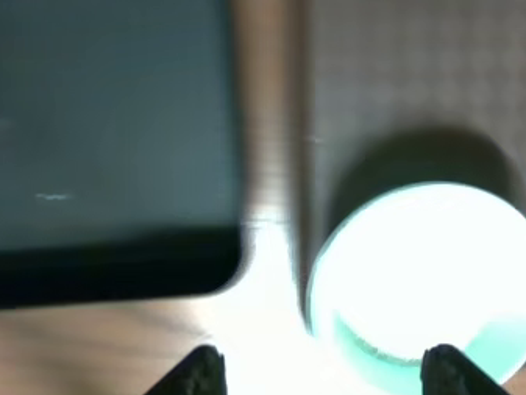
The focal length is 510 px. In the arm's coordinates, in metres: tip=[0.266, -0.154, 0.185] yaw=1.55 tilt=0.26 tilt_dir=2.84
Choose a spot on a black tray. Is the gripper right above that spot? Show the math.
Black tray: at (28, 183)
Where the gripper would land: (292, 182)
Offset right in the image ≈ -0.144 m
Offset up in the image ≈ -0.001 m
Image right, in the arm's axes = (cos(yaw), sin(yaw)) = (cos(1.55), sin(1.55)) = (0.021, 1.000)
Image up, in the arm's axes = (-sin(yaw), cos(yaw)) = (-1.000, 0.021)
Move = offset right × image right + offset up × image up = -0.144 × (0.021, 1.000) + (-0.001) × (-1.000, 0.021) = (-0.002, -0.144) m
New position = tip + move = (0.266, -0.154) + (-0.002, -0.144) = (0.264, -0.298) m
Distance to move = √((-0.002)² + (-0.144)²) = 0.144 m
Lined up (within 0.02 m)? 0.144 ≥ 0.02, so no
